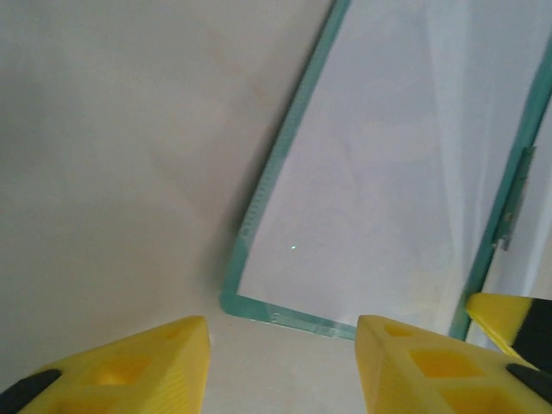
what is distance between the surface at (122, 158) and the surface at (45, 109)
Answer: 0.019 m
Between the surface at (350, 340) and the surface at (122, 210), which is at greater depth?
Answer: The surface at (350, 340)
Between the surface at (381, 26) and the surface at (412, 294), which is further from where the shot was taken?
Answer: The surface at (412, 294)
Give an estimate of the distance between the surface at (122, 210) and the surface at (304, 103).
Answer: 0.071 m
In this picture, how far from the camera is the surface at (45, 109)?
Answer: 0.073 m
